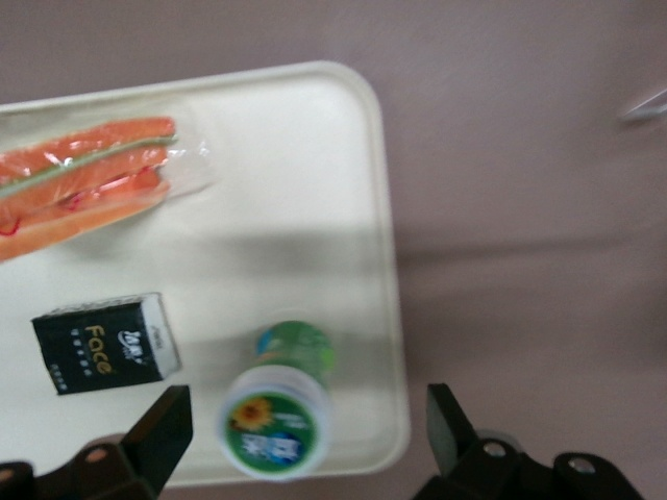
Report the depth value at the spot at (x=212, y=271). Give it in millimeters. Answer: 263
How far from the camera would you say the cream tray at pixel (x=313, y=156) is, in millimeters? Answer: 245
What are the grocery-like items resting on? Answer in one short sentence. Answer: They are resting on a pale tray with rounded corners.
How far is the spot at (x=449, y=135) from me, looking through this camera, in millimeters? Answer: 241
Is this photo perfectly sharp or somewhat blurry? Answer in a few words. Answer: Somewhat blurry
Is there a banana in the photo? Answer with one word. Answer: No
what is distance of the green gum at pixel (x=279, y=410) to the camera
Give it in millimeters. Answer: 179
